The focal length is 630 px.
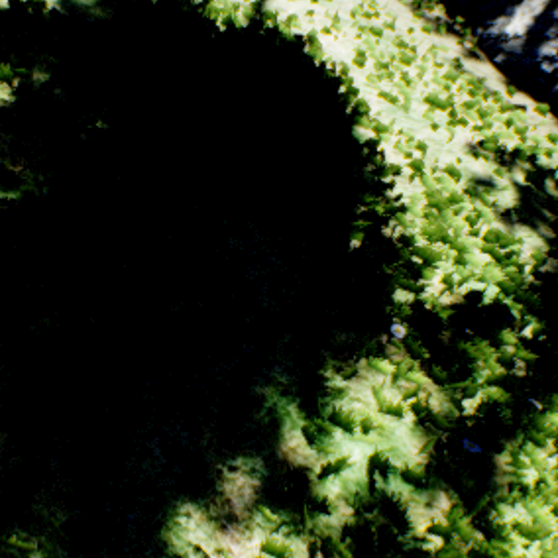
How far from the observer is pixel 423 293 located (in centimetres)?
332

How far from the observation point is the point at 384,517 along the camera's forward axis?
2.31 metres

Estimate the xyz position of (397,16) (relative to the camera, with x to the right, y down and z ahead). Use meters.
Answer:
(1.15, -2.65, 6.40)

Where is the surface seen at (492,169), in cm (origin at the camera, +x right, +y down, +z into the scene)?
(147, -79, 469)

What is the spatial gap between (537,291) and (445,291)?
0.71 metres

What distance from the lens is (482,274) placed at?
3.62m

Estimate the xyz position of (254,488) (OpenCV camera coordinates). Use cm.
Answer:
(-10, 70, 216)

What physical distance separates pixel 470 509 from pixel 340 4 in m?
4.95

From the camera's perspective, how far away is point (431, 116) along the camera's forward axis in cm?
483

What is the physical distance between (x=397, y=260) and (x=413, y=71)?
2747 millimetres

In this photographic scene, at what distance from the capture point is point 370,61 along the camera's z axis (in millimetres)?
5264

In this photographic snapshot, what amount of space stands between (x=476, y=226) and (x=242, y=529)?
8.58 ft

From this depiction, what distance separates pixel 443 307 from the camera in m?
3.31

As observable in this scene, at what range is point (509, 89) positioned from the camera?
5.92 metres

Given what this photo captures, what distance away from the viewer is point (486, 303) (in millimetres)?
3487

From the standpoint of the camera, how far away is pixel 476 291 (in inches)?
134
